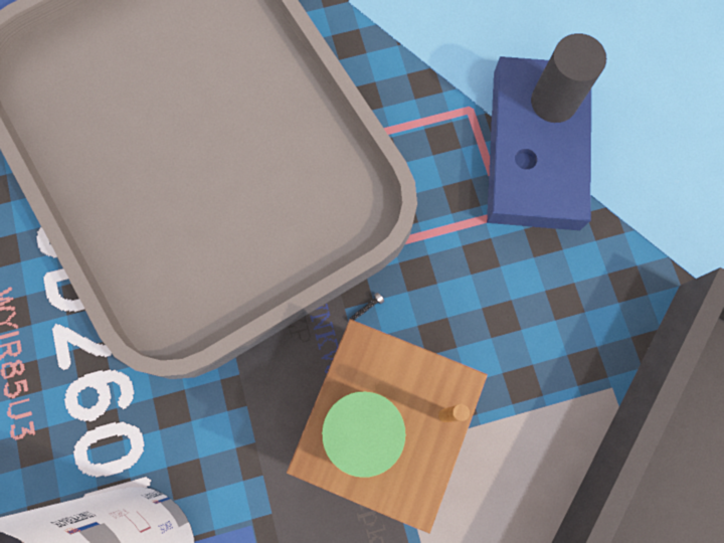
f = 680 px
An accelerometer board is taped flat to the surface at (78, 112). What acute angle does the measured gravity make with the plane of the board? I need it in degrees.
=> 90
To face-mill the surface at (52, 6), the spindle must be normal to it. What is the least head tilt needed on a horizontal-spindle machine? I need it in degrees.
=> 0
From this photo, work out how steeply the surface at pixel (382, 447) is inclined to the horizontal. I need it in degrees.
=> 0
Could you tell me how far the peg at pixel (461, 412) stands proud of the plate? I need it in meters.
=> 0.042
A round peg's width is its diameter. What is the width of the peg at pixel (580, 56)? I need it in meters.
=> 0.022
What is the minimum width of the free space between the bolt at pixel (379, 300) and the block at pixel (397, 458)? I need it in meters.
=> 0.005
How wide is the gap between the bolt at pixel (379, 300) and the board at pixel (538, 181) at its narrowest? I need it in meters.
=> 0.062
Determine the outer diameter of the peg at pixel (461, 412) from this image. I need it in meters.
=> 0.005
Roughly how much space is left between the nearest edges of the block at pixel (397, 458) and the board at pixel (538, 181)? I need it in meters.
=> 0.073
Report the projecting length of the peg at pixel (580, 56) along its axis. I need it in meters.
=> 0.039
